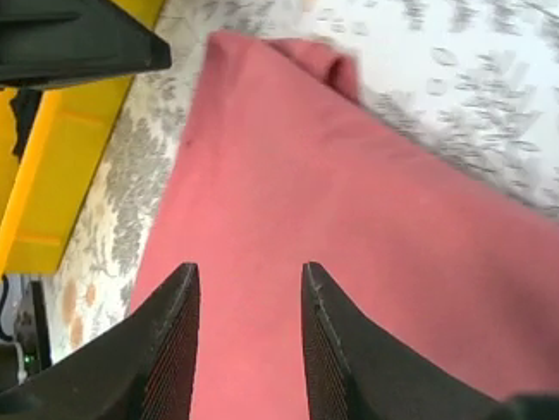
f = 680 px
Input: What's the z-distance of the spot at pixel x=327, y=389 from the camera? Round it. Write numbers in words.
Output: nine centimetres
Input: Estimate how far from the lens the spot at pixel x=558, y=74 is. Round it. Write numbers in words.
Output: twenty-one centimetres
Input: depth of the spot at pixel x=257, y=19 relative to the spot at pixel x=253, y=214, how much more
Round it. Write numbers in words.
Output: seven centimetres
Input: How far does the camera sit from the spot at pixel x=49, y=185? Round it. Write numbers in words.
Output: fifty-four centimetres
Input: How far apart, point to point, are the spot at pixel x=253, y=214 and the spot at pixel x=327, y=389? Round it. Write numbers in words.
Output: twenty-one centimetres
